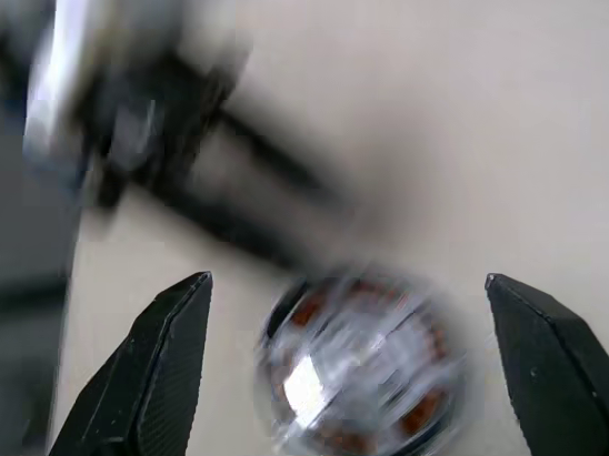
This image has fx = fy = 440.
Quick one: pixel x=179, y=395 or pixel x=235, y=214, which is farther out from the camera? pixel x=235, y=214
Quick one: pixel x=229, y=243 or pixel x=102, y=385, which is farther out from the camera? pixel x=229, y=243
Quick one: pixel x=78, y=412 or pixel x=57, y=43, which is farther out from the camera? pixel x=57, y=43
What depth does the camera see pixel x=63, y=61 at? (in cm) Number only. 12
